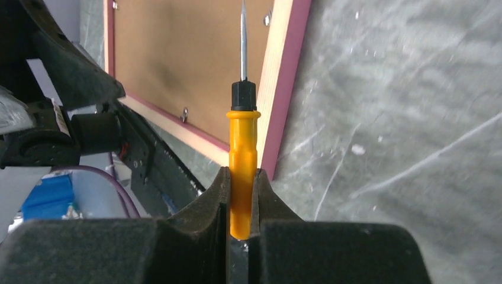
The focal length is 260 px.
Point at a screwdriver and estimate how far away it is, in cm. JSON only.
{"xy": [243, 115], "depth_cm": 13.5}
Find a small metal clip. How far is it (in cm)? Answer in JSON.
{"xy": [183, 116], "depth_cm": 27.3}
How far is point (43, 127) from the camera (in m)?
0.297
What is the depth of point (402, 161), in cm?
14.7
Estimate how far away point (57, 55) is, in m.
0.215
